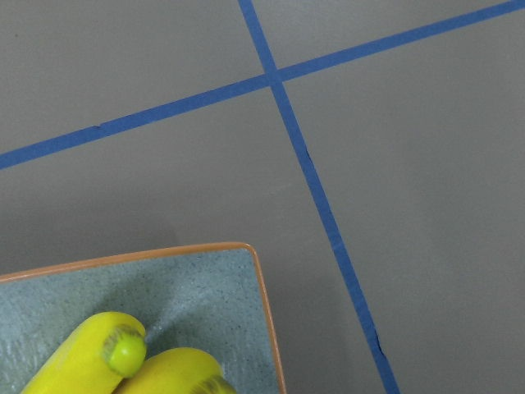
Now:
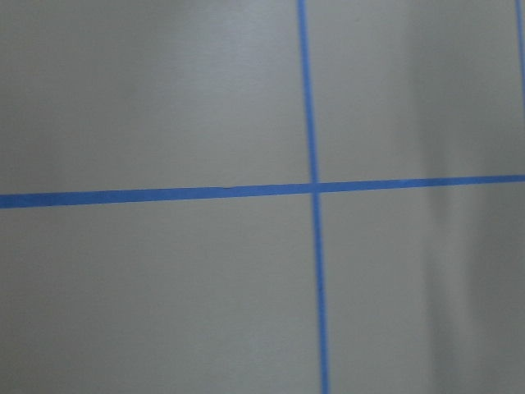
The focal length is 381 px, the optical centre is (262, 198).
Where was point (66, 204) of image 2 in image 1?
[462, 26]
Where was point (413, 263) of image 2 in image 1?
out of view
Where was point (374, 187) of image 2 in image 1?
out of view
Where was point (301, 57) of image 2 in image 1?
out of view
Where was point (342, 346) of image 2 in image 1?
out of view
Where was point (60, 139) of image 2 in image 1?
out of view
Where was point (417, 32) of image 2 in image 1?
out of view
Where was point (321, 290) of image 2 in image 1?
out of view
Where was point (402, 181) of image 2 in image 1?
out of view
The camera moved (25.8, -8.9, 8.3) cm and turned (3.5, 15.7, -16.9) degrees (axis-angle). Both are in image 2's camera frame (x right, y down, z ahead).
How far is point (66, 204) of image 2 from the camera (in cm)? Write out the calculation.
Same point in image 1: (462, 26)
Lens distortion: small
Without the rotation = (462, 26) rotated by (-3.5, -15.7, 16.9) degrees = (373, 112)
Shift in x = 373 - 66 = 307 px
Pixels from centre = 373 - 262 = 111 px
Depth = (focal length * move right - pixels from centre * move ahead) / shift = (381 * 25.8 - 111 * 8.3) / 307 = (9829.8 - 921.3) / 307 = 8908.5 / 307 = 29.0 cm
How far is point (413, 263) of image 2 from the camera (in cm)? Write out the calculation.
Same point in image 1: out of view, so can't triangulate
Estimated depth ~ 44.7 cm
